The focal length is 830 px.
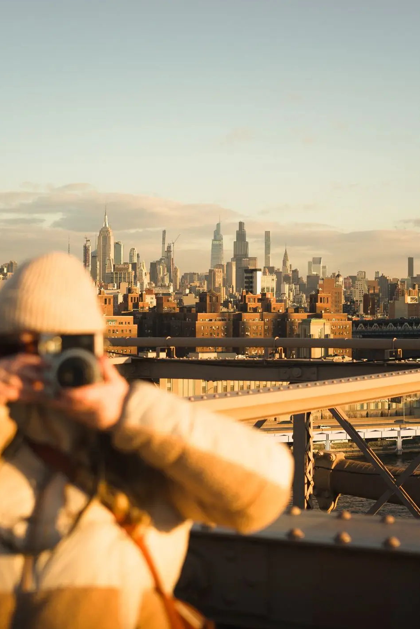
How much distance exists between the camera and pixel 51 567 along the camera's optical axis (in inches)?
68.7

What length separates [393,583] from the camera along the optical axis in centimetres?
261

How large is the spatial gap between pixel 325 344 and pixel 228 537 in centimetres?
788

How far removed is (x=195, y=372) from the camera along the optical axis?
10.6 meters

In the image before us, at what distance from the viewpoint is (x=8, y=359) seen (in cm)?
178

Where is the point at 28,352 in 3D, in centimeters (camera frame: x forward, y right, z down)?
(181, -39, 8)

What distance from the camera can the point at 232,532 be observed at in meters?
2.76

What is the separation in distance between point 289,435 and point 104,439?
44595mm

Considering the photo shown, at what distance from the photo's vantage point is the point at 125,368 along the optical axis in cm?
1077

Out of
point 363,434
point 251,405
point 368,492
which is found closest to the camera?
point 251,405

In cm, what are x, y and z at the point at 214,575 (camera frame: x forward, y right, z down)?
(275, 1, 85)

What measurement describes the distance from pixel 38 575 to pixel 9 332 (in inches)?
20.1

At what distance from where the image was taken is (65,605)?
173cm

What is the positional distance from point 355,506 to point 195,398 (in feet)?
109

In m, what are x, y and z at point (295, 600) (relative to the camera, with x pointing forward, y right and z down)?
(2.66, 0.27, 0.90)

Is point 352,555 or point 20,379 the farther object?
point 352,555

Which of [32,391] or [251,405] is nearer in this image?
[32,391]

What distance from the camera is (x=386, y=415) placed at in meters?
73.6

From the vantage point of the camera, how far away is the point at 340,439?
57663 mm

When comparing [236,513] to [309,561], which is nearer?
[236,513]

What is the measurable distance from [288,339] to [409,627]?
355 inches

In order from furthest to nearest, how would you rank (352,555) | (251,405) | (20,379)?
(251,405)
(352,555)
(20,379)

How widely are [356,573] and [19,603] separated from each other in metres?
1.23
